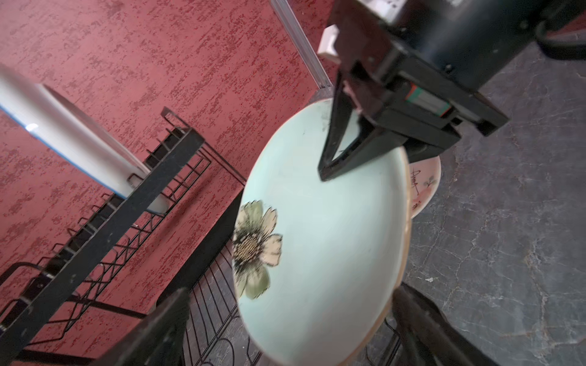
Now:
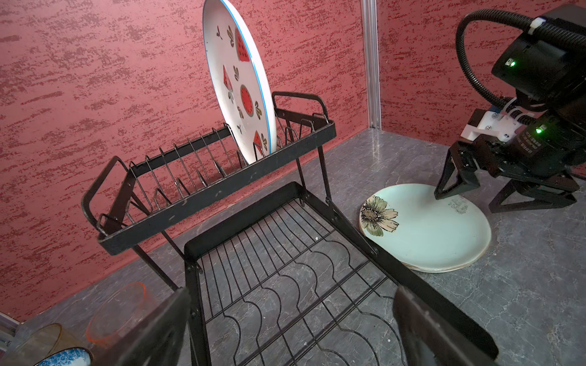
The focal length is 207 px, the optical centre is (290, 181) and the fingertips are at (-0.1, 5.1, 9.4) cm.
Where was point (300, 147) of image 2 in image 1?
[157, 178]
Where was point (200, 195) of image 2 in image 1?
[47, 291]
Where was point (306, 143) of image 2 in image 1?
[163, 170]
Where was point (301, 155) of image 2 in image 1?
[164, 186]
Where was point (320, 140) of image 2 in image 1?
[182, 157]
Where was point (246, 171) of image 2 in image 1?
[97, 238]
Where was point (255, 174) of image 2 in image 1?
[113, 235]
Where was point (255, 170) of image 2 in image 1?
[109, 231]
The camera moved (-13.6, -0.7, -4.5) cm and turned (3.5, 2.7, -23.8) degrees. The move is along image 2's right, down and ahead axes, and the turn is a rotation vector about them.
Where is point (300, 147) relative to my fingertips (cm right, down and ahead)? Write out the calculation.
Match in image 1: (157, 178)
Lens distortion: small
With the camera's turn undone = (157, 178) rotated by (-3.5, -2.7, 23.8) degrees = (154, 134)
Disparity in x = 154 - 300 = -146 px
Pixels from centre = 154 - 290 = -136 px
Depth = (focal length · move right - pixels from centre · move ahead) / disparity = (207 · (-13.6) - (-136) · (-4.5)) / (-146) = (-2815.2 - 612) / (-146) = -3427.2 / (-146) = 23.5 cm
Right of the camera ≈ 1.1 cm
Down from the camera ≈ -3.6 cm
From the fingertips = (right, down, depth) - fingertips = (1.1, -3.6, 23.5) - (-0.1, 5.1, 9.4) = (1.2, -8.7, 14.1) cm
Would the fingertips close on that exact spot? no
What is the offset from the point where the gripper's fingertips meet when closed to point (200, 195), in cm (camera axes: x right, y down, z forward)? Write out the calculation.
Match in image 1: (47, 291)
Lens distortion: small
With the camera's turn undone = (47, 291) rotated by (-3.5, -2.7, 23.8) degrees = (-12, 194)
Disparity in x = -12 - 200 = -212 px
Pixels from centre = -12 - 290 = -302 px
Depth = (focal length · move right - pixels from centre · move ahead) / disparity = (207 · (-13.6) - (-302) · (-4.5)) / (-212) = (-2815.2 - 1359) / (-212) = -4174.2 / (-212) = 19.7 cm
Right of the camera ≈ -8.7 cm
Down from the camera ≈ 1.2 cm
From the fingertips = (right, down, depth) - fingertips = (-8.7, 1.2, 19.7) - (-0.1, 5.1, 9.4) = (-8.6, -3.9, 10.3) cm
Would the fingertips close on that exact spot? no
